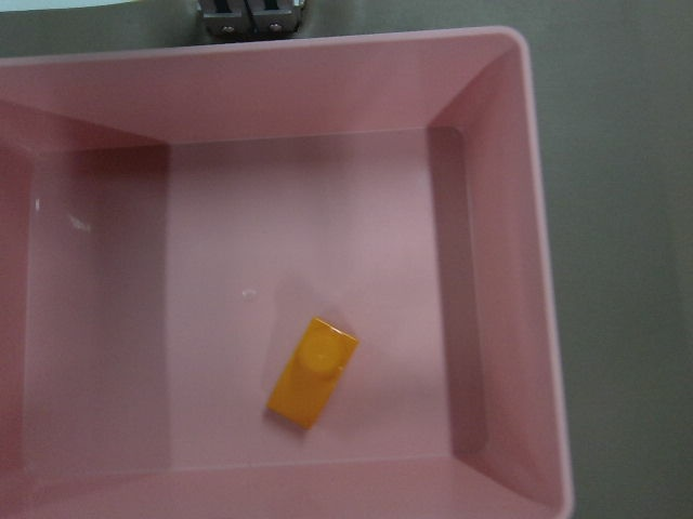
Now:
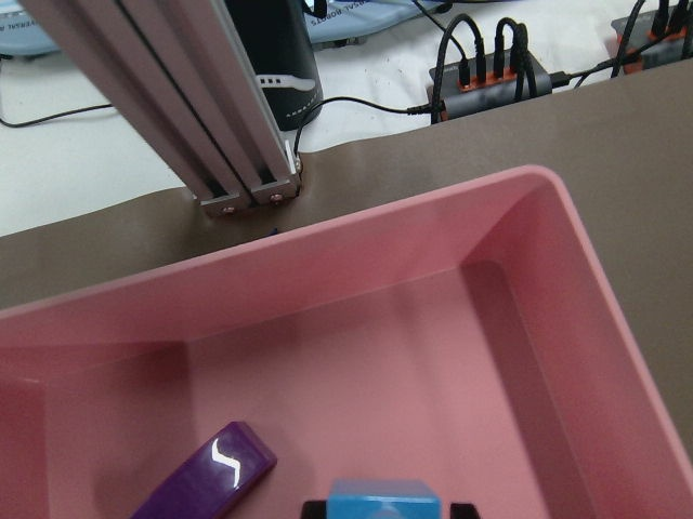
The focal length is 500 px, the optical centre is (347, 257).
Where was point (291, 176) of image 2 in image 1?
[294, 8]
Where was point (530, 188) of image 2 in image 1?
[499, 51]
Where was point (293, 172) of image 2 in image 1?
[296, 4]
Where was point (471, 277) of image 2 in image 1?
[436, 139]
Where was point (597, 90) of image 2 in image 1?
out of view
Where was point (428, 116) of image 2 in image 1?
out of view
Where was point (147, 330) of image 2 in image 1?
[138, 120]
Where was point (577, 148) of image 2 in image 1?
[561, 44]
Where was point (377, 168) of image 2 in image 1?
[375, 21]
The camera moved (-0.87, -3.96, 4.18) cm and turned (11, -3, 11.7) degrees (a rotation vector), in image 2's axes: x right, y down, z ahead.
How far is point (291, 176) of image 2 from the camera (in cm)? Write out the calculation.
In image 1: (294, 8)
Lens distortion: small
With the camera's turn undone = (294, 8) rotated by (-11, 3, -11.7) degrees = (287, 131)
Disparity in y = 131 - 176 = -45 px
Pixels from centre = 131 - 257 = -126 px
Depth = (focal length * move down - pixels from centre * move ahead) / disparity = (500 * (-3.96) - (-126) * 4.18) / (-45) = (-1980 - (-526.68)) / (-45) = -1453.32 / (-45) = 32.3 cm
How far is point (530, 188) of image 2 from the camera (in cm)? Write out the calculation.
In image 1: (499, 51)
Lens distortion: small
With the camera's turn undone = (499, 51) rotated by (-11, 3, -11.7) degrees = (484, 126)
Disparity in y = 126 - 188 = -62 px
Pixels from centre = 126 - 257 = -131 px
Depth = (focal length * move down - pixels from centre * move ahead) / disparity = (500 * (-3.96) - (-131) * 4.18) / (-62) = (-1980 - (-547.58)) / (-62) = -1432.42 / (-62) = 23.1 cm
